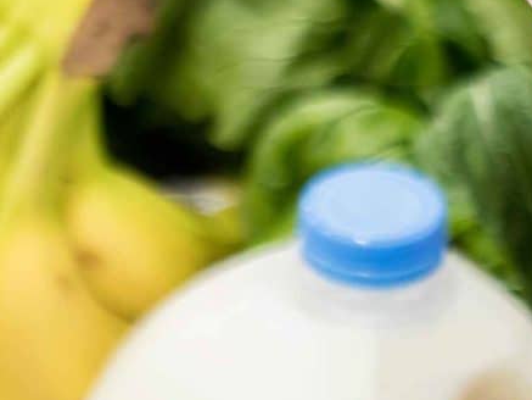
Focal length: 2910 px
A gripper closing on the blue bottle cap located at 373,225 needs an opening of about 41 mm.
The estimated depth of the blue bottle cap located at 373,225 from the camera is 810 mm.
